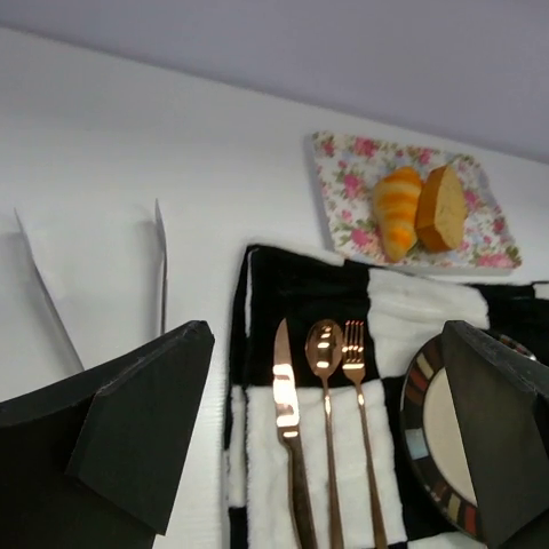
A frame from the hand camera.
Is there more horizontal room between the croissant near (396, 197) and the left edge of the photo than between it and the right edge? yes
Is the croissant closer to the image's left edge than to its right edge? no
